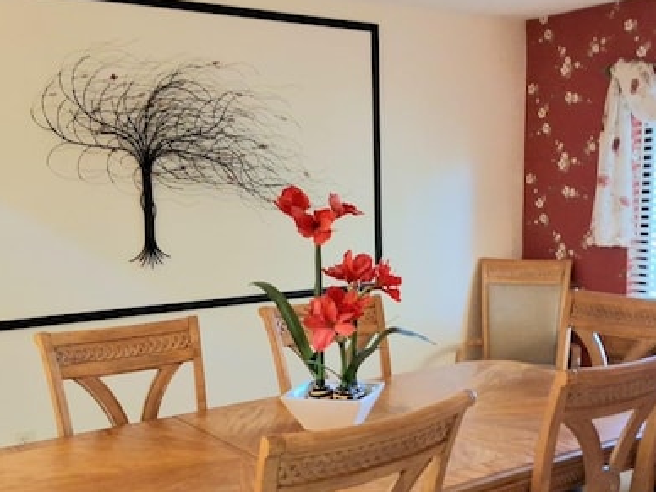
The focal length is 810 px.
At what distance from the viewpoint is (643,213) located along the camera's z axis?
4.00 metres

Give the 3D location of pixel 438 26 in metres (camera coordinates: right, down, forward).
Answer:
(0.58, -1.14, 4.26)

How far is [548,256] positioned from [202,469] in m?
3.00

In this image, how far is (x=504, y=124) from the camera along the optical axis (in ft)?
14.8

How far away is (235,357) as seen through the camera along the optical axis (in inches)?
148

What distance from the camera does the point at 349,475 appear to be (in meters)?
1.44

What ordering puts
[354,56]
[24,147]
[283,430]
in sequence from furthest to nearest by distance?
[354,56], [24,147], [283,430]

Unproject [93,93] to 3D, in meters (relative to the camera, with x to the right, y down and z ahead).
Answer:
(-0.92, -0.60, 3.38)

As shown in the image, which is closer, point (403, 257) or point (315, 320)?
point (315, 320)

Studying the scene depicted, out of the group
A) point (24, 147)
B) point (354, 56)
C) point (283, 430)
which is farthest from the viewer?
point (354, 56)

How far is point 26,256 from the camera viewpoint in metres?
3.30

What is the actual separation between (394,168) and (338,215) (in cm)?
221

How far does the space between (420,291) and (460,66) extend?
122 cm

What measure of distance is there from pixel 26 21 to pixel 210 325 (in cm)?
142

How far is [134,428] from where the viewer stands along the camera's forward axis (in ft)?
7.44

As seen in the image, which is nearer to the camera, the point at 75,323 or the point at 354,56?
the point at 75,323

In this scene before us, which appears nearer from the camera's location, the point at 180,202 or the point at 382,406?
the point at 382,406

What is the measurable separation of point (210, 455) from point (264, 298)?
1.84 m

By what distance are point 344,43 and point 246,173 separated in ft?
2.68

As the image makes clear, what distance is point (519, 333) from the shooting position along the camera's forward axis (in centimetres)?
424

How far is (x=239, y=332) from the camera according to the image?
377cm

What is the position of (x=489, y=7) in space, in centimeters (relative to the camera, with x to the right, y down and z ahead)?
(82, -120, 414)

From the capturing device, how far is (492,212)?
452 centimetres
